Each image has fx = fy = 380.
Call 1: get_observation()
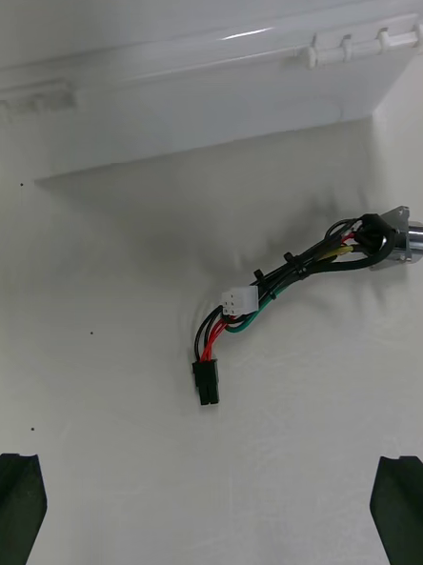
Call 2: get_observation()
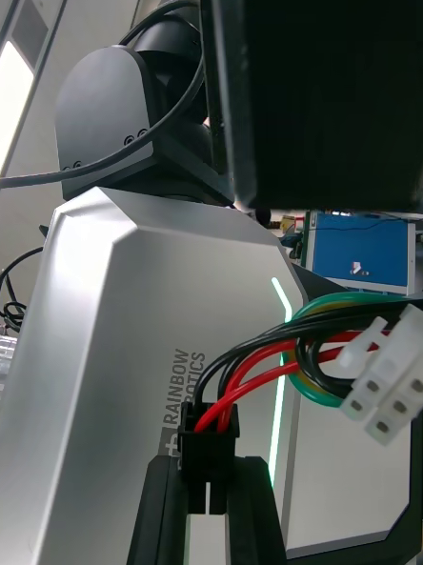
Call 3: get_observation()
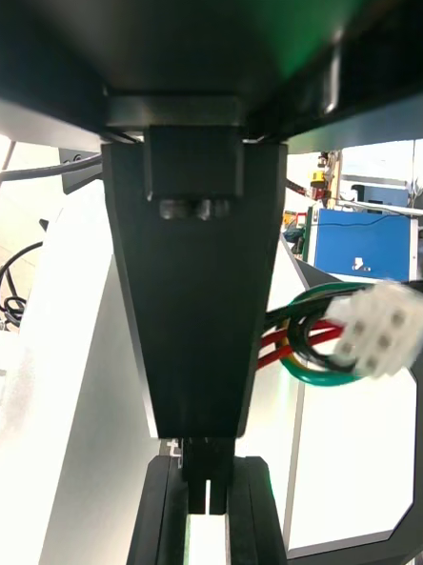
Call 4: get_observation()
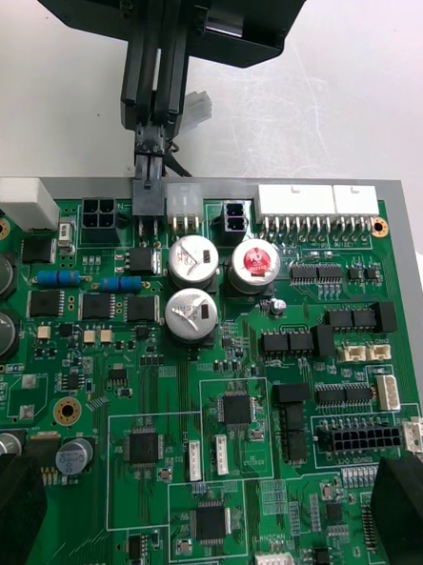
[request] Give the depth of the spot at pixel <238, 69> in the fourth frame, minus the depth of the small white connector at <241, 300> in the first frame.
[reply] 16.3 cm
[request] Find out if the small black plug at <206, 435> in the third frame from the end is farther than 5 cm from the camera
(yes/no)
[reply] Yes
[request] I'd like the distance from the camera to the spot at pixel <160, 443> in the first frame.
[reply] 22.4 cm
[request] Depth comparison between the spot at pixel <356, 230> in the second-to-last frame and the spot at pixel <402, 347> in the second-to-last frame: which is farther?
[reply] The spot at pixel <356, 230> in the second-to-last frame
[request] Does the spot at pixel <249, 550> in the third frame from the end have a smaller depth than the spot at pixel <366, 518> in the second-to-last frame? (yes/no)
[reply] Yes
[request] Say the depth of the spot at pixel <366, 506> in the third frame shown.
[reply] 21.8 cm
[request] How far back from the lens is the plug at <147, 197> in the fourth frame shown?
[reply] 13.9 cm
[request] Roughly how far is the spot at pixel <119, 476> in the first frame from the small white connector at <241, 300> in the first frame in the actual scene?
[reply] 13.0 cm
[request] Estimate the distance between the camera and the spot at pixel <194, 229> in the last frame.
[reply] 15.0 cm
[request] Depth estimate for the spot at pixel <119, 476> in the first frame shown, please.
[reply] 22.2 cm
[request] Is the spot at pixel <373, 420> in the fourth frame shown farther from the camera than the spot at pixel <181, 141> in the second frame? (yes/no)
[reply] No
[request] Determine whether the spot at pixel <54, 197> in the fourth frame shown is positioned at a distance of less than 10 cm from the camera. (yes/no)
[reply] No
